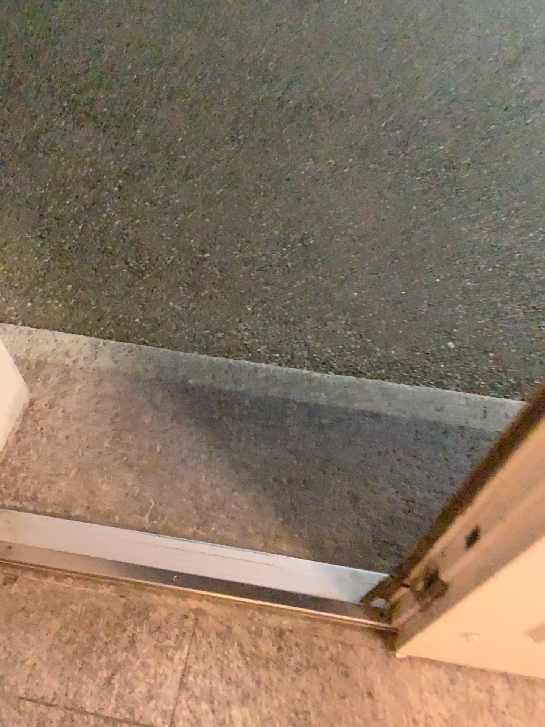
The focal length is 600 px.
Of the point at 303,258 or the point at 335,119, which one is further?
the point at 335,119

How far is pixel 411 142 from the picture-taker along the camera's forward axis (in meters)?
2.31

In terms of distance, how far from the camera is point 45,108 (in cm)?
226

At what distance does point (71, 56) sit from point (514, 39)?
201 centimetres

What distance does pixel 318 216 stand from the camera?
2.03 meters

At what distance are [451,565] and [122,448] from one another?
2.57ft

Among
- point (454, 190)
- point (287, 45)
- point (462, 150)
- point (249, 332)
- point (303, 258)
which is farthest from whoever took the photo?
point (287, 45)

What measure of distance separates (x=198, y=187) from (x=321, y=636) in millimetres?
1481

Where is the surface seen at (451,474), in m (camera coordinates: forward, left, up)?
(1.33, -0.40, -0.26)

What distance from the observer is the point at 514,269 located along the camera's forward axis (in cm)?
195

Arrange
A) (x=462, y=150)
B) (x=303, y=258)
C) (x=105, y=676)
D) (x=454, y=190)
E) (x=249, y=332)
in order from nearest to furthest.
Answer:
(x=105, y=676)
(x=249, y=332)
(x=303, y=258)
(x=454, y=190)
(x=462, y=150)

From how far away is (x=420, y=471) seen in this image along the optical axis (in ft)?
4.40

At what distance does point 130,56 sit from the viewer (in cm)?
249

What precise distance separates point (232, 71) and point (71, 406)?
172 centimetres

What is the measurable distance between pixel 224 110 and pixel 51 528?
1734 mm

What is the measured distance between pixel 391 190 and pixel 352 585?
143cm

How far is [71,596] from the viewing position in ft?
3.80

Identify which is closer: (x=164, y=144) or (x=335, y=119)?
(x=164, y=144)

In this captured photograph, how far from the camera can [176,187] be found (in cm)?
206

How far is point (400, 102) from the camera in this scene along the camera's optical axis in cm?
246

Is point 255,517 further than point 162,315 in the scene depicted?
No

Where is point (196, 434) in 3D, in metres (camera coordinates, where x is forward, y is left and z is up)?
(1.37, 0.17, -0.18)

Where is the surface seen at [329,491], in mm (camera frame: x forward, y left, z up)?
(1307, -125, -292)
